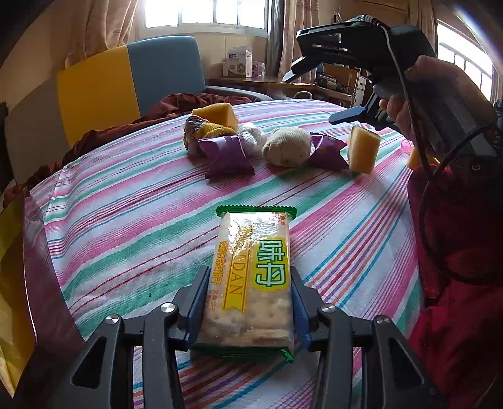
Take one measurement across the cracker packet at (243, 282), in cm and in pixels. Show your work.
Actual size ≈ 4.4 cm
Endpoints: (209, 282), (291, 284)
Apparent size = √((291 - 209)² + (284 - 282)²) = 82 px
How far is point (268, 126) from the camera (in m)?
0.34
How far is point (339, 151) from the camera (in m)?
0.22
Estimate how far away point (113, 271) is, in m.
0.12
